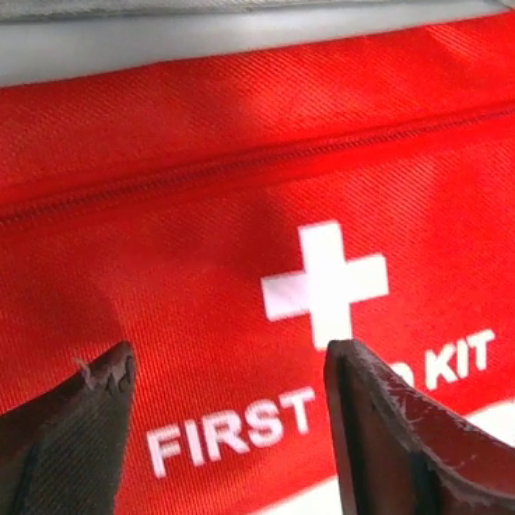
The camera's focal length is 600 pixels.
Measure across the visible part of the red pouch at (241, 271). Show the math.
Real size ≈ 12.9 cm
Opposite edges: (209, 57), (276, 502)
Size in the image = √((276 − 209)² + (502 − 57)²) = 450 px
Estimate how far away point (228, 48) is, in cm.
15.7
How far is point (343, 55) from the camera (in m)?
0.160
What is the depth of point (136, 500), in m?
0.163
